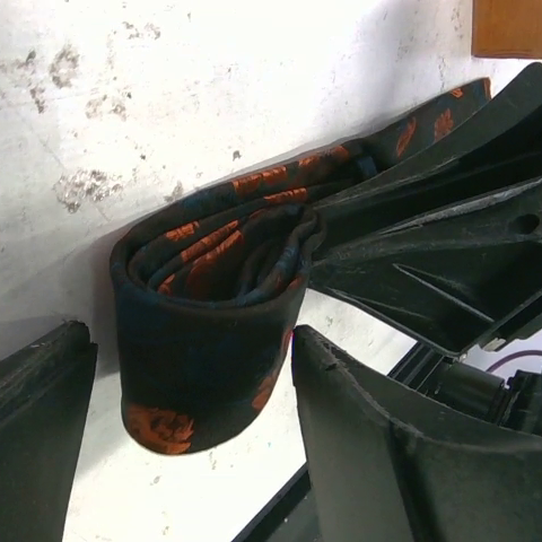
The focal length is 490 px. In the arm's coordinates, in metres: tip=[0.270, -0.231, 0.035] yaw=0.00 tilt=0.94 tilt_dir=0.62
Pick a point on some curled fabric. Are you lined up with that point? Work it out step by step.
Curled fabric: at (210, 262)
Where the gripper would land if lowered straight down: (189, 332)
Gap right in the image ≈ 0.018 m
Gap up in the image ≈ 0.016 m
Image right, in the arm's axes = (cos(yaw), sin(yaw)) = (cos(0.00), sin(0.00)) = (1.000, 0.000)
Image up, in the arm's axes = (-sin(yaw), cos(yaw)) = (0.000, 1.000)
Move = gap right · image right + gap up · image up = 0.018 · (1.000, 0.000) + 0.016 · (0.000, 1.000) = (0.018, 0.016) m
Goal = tip + move = (0.270, -0.231) + (0.018, 0.016) = (0.288, -0.215) m
Distance to move = √(0.018² + 0.016²) = 0.024 m
Lined up (within 0.02 m)? 0.024 ≥ 0.02, so no
